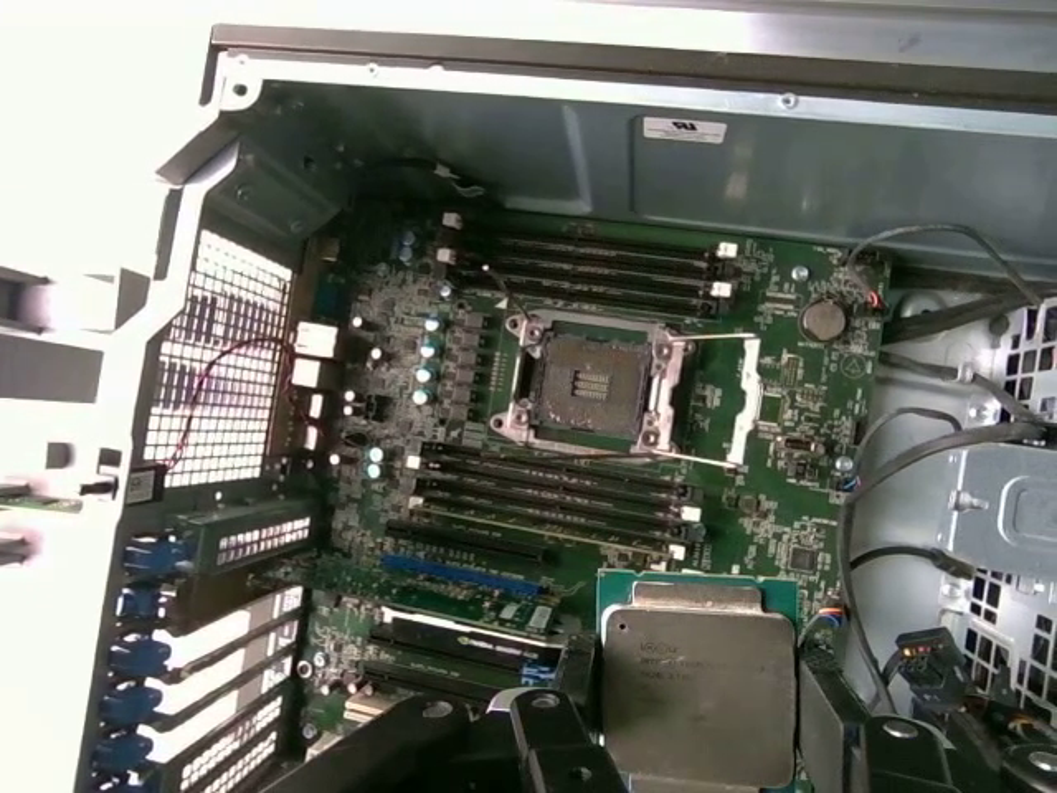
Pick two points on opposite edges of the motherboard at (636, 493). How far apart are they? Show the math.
True span ≈ 26.9 cm
Edge pixels: (325, 463), (836, 513)
Apparent span = √((836 − 325)² + (513 − 463)²) = 513 px
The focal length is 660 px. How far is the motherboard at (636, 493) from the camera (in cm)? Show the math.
Distance from the camera = focal length × true span ÷ apparent span = 660 × 26.9 ÷ 513 = 34.6 cm
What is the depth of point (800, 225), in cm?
31.5
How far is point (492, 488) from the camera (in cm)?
35.3
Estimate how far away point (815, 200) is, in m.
0.285
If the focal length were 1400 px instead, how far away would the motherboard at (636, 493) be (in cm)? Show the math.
Distance from the camera = focal length × true span ÷ apparent span = 1400 × 26.9 ÷ 513 = 73.4 cm
